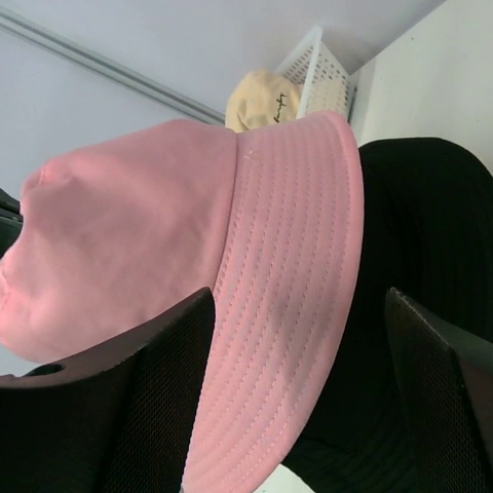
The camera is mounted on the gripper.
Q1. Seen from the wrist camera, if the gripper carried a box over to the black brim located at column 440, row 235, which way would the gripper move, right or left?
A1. Right

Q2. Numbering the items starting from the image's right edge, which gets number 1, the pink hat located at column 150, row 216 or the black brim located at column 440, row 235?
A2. The black brim

